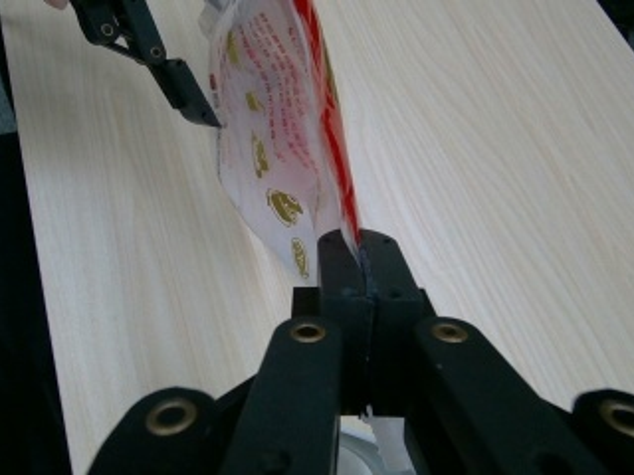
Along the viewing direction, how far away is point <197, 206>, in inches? 12
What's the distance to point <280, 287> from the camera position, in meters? 0.30
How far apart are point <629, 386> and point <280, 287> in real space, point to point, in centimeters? 27
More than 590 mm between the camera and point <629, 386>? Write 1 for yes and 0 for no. 0
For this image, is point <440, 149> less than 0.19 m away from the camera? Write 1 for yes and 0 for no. 0
